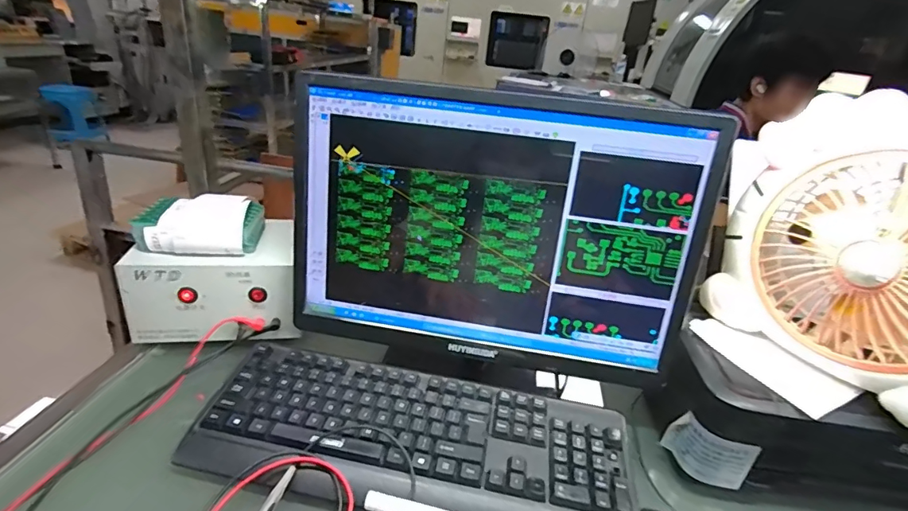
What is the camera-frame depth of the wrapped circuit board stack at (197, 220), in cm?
58.3
